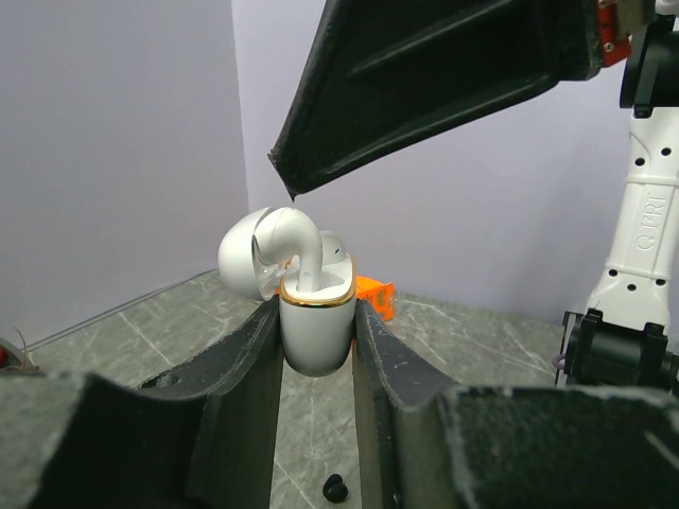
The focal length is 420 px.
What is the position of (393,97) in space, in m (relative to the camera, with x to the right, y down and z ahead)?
(0.015, -0.044, 0.114)

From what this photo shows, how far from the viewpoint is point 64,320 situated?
2.348 feet

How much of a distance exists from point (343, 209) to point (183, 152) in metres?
0.347

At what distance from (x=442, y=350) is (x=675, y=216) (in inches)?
13.68

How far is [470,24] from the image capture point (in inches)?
4.12

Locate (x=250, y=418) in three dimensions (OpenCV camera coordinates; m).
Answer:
(-0.018, 0.033, 0.084)

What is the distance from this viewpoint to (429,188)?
30.07 inches

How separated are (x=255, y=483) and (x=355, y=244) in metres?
0.802

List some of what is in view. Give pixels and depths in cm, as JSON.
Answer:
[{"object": "white charging case", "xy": [314, 337], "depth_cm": 11.9}, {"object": "white earbud", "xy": [293, 238], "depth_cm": 11.3}]

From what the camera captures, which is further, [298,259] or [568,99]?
[568,99]

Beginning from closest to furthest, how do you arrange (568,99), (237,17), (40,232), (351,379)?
1. (351,379)
2. (568,99)
3. (40,232)
4. (237,17)

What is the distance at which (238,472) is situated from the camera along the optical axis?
7.6cm

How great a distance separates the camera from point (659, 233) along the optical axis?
35.5cm

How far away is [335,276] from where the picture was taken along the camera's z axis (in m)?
0.121

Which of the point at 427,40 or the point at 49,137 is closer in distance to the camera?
the point at 427,40

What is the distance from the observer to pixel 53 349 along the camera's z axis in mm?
645

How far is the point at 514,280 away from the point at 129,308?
0.704 meters

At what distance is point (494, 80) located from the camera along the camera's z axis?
0.115 m
